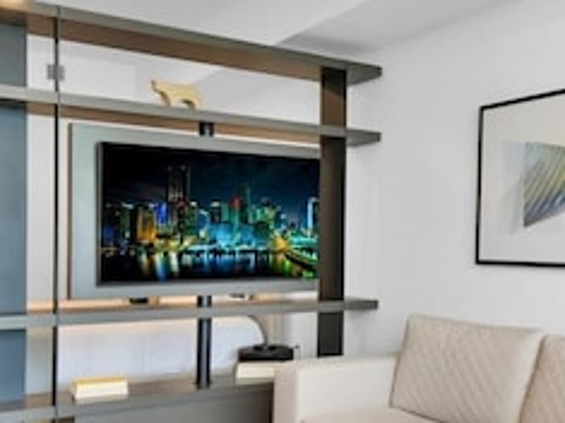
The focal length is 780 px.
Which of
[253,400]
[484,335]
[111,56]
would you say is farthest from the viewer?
[111,56]

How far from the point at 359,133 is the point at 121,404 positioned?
1.86 meters

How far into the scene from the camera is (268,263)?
4181mm

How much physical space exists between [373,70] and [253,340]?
170cm

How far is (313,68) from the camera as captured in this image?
14.6 feet

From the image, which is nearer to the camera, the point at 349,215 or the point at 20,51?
the point at 20,51

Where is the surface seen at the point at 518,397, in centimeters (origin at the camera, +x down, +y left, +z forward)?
(73, -93, 295)

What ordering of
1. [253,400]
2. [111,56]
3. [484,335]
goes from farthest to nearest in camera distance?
1. [111,56]
2. [253,400]
3. [484,335]

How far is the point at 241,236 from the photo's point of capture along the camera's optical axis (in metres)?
4.09

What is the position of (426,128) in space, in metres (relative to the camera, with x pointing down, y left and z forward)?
(-0.45, -0.78, 4.09)

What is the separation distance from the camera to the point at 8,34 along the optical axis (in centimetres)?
372

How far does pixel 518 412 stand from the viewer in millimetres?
2935

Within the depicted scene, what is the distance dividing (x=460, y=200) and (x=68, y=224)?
73.1 inches

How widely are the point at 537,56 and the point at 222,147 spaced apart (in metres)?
1.60

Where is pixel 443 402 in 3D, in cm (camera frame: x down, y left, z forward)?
(81, -69, 324)

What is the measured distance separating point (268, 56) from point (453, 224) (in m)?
1.32

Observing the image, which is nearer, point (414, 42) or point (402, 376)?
point (402, 376)

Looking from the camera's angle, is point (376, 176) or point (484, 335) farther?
point (376, 176)

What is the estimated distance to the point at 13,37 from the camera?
3729mm

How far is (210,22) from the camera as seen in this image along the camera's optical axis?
5331 millimetres

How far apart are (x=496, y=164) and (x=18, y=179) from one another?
2.21 m

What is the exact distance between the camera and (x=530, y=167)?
11.0ft

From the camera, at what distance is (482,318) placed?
12.0 ft
